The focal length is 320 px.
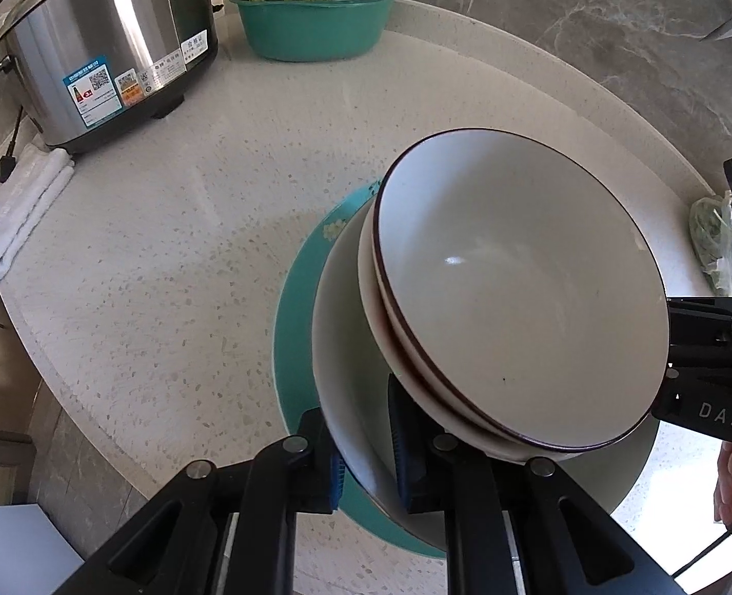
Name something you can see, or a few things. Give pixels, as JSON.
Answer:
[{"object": "folded white cloth", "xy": [20, 209]}, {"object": "steel cooker", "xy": [106, 55]}]

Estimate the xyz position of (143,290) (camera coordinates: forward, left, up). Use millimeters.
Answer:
(177, 150, 6)

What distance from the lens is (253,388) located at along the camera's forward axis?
0.16 m

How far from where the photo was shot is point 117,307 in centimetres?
16.9

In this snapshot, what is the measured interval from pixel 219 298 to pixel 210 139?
0.545 feet

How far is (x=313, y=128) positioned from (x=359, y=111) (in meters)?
0.05

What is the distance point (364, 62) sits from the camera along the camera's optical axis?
331mm

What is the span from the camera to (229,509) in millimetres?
60

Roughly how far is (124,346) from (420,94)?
1.209ft

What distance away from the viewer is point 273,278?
191 millimetres

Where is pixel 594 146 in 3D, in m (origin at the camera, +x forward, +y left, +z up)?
(0.332, -0.328, 0.222)

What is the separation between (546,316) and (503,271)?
0.079 feet

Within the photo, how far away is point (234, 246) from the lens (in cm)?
19.8

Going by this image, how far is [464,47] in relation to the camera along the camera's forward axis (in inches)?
15.26

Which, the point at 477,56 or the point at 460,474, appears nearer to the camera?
the point at 460,474

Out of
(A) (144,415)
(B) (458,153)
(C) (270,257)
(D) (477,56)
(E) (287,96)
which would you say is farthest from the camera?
(D) (477,56)

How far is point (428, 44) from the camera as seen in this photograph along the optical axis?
39.7 cm

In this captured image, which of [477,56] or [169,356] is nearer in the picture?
[169,356]
